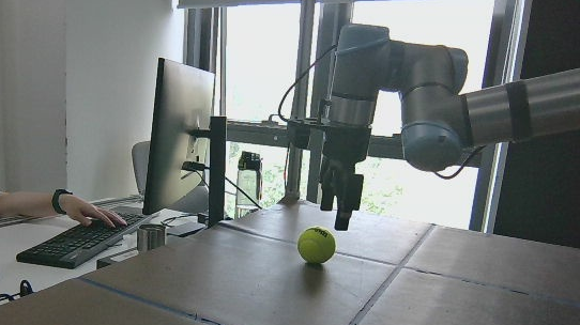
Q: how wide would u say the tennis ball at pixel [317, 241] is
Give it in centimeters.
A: 6.5 cm.
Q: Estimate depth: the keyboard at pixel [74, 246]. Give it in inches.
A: 45.7 in.
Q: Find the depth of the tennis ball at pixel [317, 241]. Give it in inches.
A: 33.9 in.
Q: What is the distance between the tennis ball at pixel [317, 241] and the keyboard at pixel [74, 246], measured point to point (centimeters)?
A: 60.0 cm.
